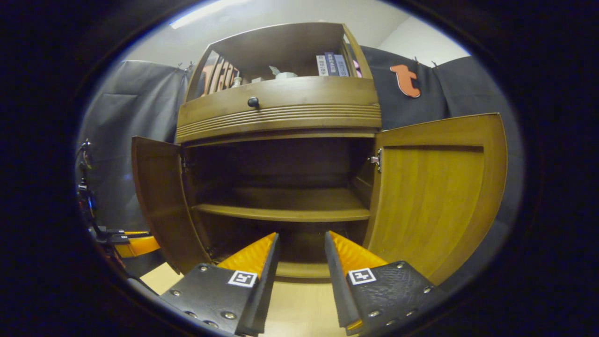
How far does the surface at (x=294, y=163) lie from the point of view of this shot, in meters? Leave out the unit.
0.653
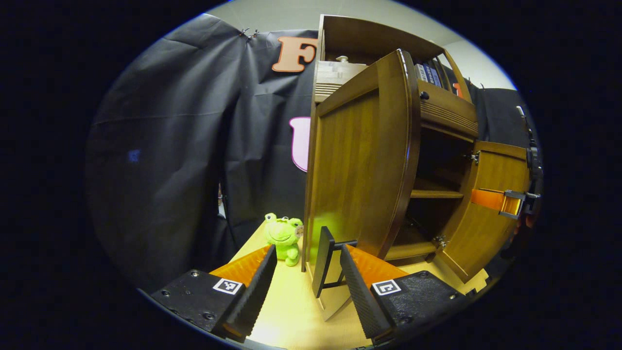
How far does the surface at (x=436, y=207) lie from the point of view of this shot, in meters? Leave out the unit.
0.504
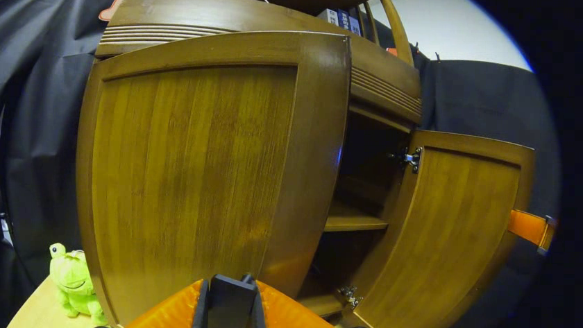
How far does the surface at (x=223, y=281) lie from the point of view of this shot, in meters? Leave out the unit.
0.105
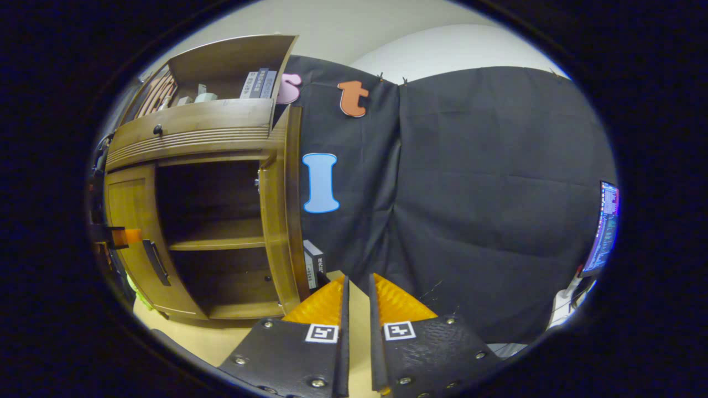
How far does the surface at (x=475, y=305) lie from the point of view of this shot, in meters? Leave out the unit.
0.574
